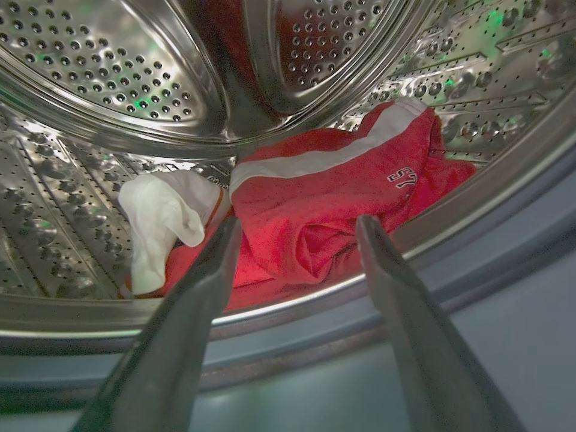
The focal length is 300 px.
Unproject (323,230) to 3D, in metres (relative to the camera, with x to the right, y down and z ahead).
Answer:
(0.021, 0.008, 0.171)

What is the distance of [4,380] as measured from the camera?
0.13 metres

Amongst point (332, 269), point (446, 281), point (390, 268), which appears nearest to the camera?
point (390, 268)

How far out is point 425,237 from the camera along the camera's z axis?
146 millimetres

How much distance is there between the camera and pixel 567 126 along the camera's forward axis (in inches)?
4.27

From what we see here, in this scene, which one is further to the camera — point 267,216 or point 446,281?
point 267,216

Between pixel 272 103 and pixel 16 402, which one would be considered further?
pixel 272 103

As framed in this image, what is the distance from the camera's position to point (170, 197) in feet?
0.65

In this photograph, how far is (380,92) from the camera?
349mm

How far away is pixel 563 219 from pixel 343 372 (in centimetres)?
11.0

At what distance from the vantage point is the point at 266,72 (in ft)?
1.17

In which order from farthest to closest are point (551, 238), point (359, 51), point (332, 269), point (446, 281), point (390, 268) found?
point (359, 51)
point (332, 269)
point (446, 281)
point (551, 238)
point (390, 268)

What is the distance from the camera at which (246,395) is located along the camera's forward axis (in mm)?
143

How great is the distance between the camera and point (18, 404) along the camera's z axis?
0.13 m

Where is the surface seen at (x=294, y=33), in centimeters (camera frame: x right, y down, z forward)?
(0.7, -20.8, 32.8)

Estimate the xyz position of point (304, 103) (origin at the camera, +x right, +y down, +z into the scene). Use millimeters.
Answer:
(22, -153, 397)

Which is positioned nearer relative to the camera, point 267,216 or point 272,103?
point 267,216

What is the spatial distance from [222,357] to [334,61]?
1.150 feet

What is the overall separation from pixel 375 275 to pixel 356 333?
0.238ft

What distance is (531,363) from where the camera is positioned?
0.09 m

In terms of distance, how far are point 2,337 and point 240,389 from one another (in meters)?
0.11

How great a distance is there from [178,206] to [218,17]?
22.5cm

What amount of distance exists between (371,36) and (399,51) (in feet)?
0.14
